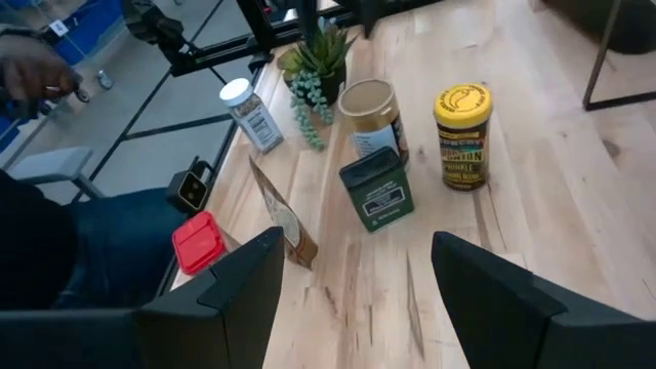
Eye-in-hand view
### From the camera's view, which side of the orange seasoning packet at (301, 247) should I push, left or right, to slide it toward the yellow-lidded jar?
left

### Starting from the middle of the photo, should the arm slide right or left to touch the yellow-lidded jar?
right

